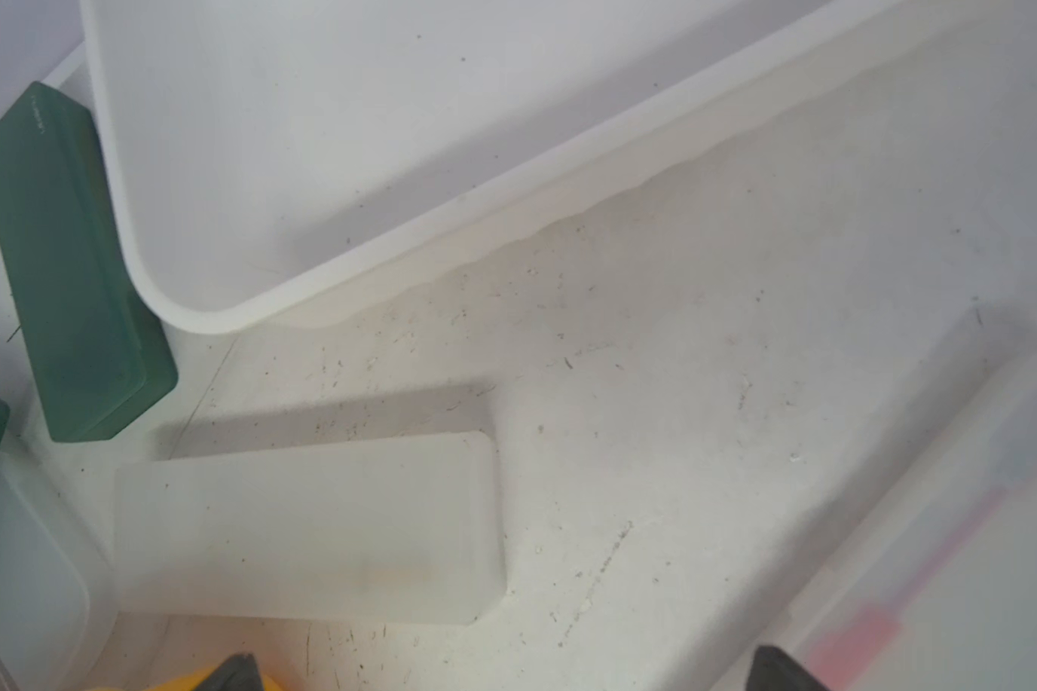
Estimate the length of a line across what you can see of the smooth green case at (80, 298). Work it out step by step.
Real span ≈ 20.0 cm
Endpoints: (18, 99), (121, 428)
Span in pixels = sqrt((121 - 18)^2 + (428 - 99)^2) = 345 px
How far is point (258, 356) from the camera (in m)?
0.262
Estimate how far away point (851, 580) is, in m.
0.170
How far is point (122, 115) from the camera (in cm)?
20.7
